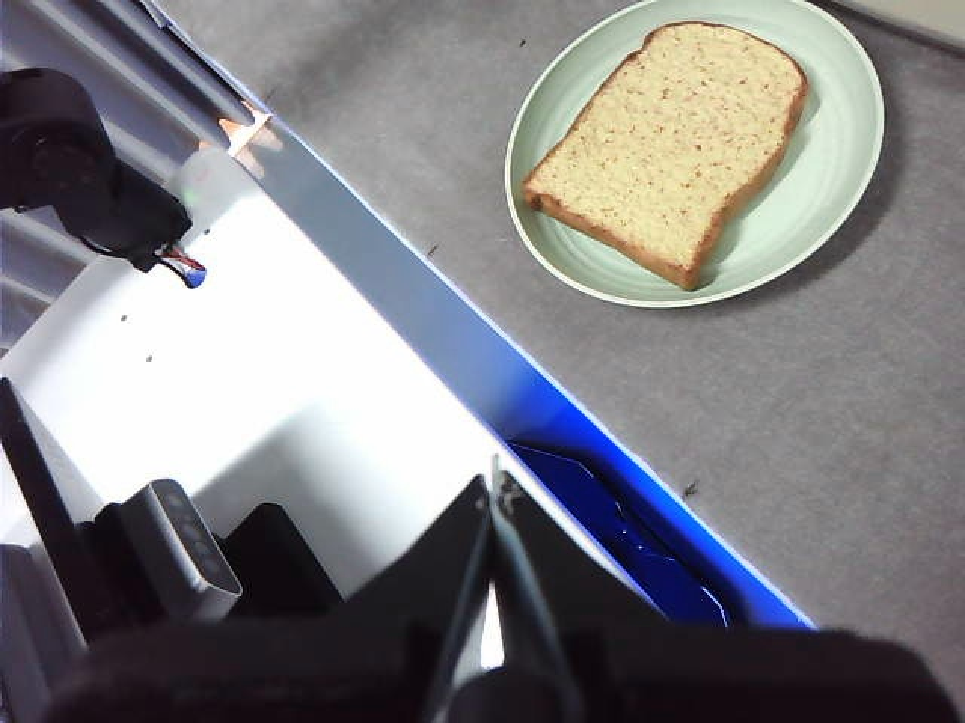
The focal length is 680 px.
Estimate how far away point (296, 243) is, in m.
0.48
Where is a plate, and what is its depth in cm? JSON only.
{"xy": [845, 167], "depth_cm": 35.0}
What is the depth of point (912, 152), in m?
0.34
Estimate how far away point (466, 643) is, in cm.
9.8
